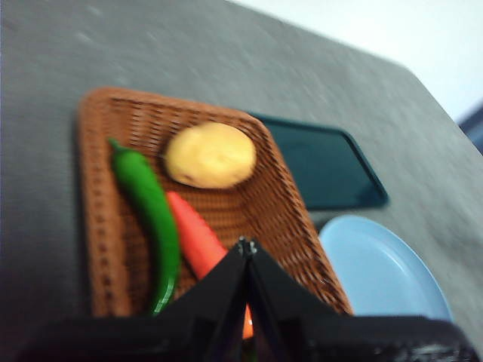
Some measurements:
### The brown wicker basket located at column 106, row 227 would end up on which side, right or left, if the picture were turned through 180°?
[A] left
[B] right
[B]

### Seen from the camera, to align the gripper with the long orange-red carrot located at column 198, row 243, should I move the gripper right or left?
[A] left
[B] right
[A]

